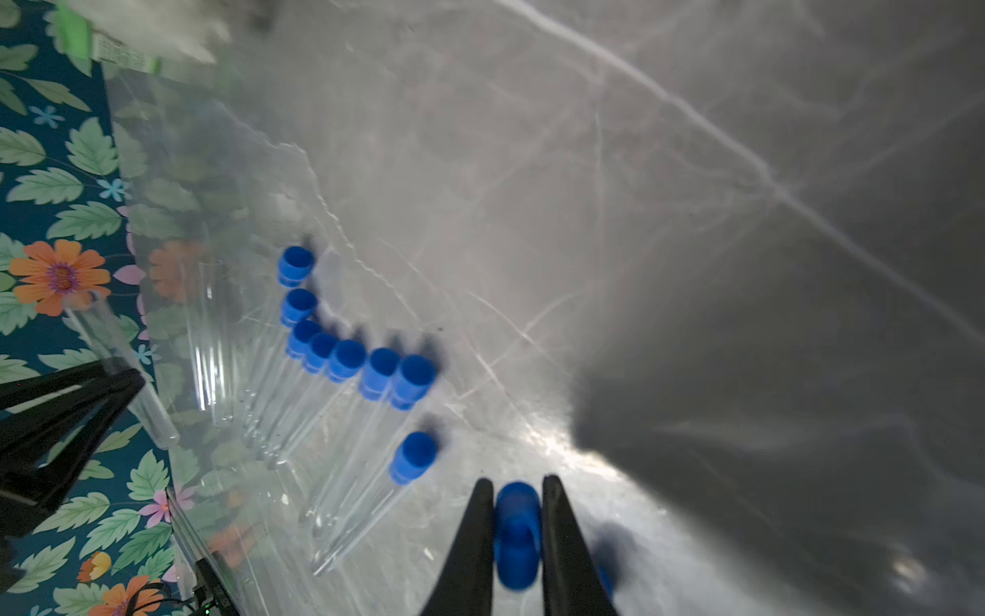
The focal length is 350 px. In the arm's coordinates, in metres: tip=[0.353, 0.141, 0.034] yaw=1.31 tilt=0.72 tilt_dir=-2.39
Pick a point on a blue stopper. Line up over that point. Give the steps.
Blue stopper: pixel (515, 527)
Going straight down, the gripper lands at: (552, 459)
Error right in the picture ≈ 0.008 m (measured parallel to the ground, though from here the point appears left of the landing spot)
Error up in the picture ≈ 0.000 m
Picture right, in the arm's axes = (cos(yaw), sin(yaw)) = (cos(1.31), sin(1.31)) = (0.258, 0.966)
Picture up, in the arm's axes = (-sin(yaw), cos(yaw)) = (-0.966, 0.258)
Move = error right × picture right + error up × picture up = 0.008 × (0.258, 0.966) + 0.000 × (-0.966, 0.258) = (0.002, 0.008) m
Target = tip + move = (0.353, 0.141) + (0.002, 0.008) = (0.355, 0.149) m
Length of the move = √(0.002² + 0.008²) = 0.008 m
Already lined up (within 0.02 m)? 0.008 < 0.02, so yes
